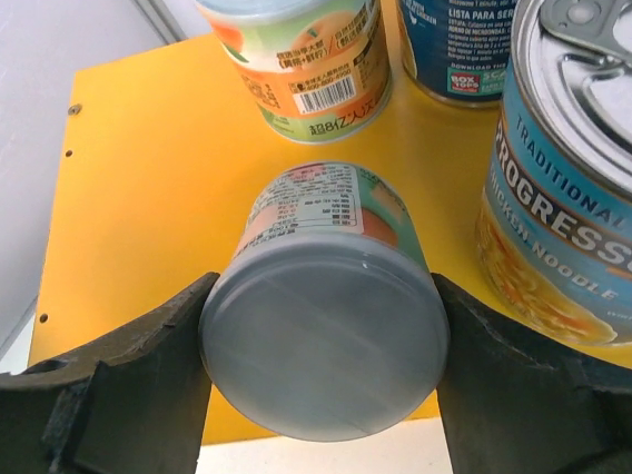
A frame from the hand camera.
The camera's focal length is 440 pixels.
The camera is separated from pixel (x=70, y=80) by 637 mm.
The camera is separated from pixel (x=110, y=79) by 286 mm.
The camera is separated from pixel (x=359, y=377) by 119 mm.
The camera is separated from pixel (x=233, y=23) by 159 mm.
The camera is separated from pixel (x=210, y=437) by 188 mm.
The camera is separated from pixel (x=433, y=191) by 201 mm.
